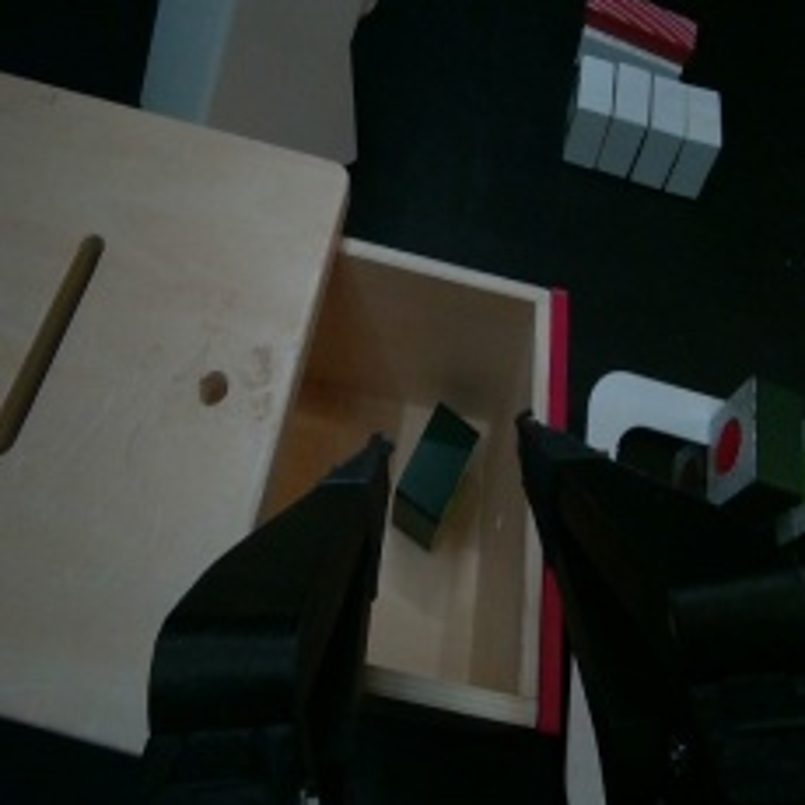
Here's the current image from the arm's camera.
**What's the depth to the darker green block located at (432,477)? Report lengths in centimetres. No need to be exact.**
About 22 cm from the camera.

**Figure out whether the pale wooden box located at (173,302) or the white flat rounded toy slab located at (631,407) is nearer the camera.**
The pale wooden box, I think.

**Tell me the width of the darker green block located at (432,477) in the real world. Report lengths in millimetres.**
22 mm or so.

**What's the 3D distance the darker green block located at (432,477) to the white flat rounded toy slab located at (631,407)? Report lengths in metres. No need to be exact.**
Roughly 0.10 m in a straight line.

